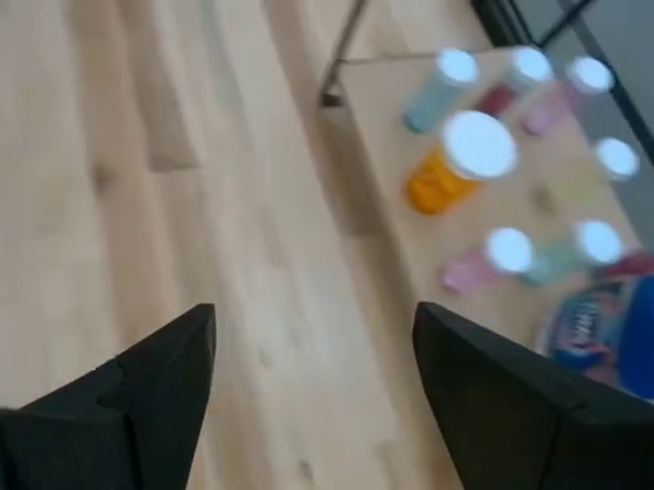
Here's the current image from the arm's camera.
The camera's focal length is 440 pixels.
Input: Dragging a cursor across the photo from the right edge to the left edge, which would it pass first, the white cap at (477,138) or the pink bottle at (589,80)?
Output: The pink bottle.
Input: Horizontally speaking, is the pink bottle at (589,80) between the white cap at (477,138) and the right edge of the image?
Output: Yes.
